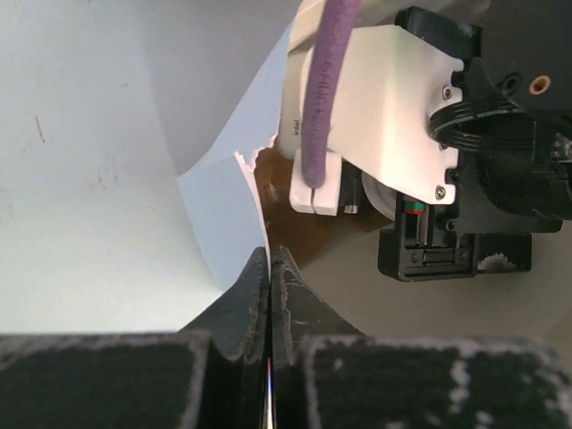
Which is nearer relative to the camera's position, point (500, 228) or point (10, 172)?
point (500, 228)

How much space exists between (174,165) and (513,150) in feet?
0.950

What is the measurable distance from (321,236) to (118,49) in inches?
10.00

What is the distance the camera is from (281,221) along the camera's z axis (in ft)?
1.188

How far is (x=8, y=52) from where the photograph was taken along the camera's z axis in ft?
1.248

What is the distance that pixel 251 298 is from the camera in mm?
97

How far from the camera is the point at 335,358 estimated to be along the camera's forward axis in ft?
0.108

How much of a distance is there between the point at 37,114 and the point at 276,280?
0.361 metres

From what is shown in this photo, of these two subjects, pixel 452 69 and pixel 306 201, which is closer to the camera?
pixel 306 201

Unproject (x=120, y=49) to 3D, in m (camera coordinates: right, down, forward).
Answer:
(-0.154, -0.153, 0.393)

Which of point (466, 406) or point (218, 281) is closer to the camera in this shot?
point (466, 406)

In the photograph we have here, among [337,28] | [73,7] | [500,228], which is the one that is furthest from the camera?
[73,7]

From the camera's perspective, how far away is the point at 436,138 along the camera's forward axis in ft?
0.559

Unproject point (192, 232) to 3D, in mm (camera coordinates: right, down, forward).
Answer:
(-83, 16, 381)

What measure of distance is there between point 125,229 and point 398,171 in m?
0.283

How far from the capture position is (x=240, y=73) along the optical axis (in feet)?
1.324

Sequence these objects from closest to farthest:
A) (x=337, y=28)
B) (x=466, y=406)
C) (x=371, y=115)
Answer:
(x=466, y=406)
(x=337, y=28)
(x=371, y=115)

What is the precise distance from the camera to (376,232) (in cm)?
37.4

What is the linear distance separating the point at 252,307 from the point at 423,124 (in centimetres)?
11.0

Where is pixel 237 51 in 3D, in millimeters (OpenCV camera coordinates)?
(-46, -155, 406)

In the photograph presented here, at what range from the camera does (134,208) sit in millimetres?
378

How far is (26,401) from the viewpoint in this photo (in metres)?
0.031

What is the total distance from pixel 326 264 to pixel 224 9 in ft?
0.856
